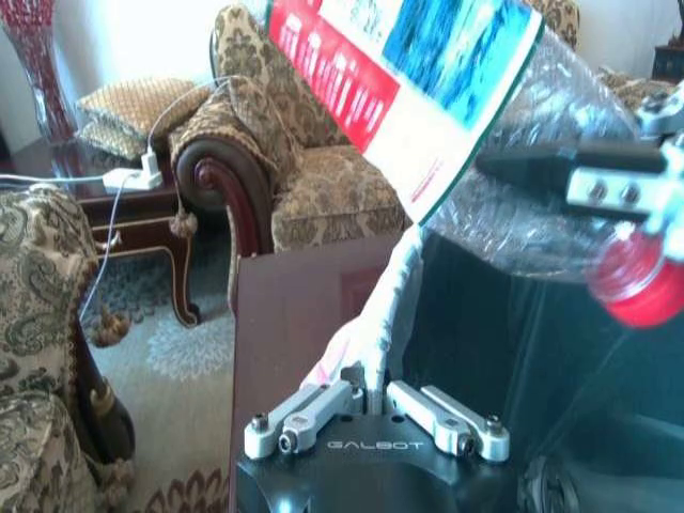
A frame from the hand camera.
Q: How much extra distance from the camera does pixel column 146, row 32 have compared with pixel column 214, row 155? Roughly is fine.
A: roughly 0.6 m
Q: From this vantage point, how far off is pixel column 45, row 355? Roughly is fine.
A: roughly 0.7 m
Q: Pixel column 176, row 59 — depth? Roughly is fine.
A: roughly 1.8 m
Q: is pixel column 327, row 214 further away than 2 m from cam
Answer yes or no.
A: no
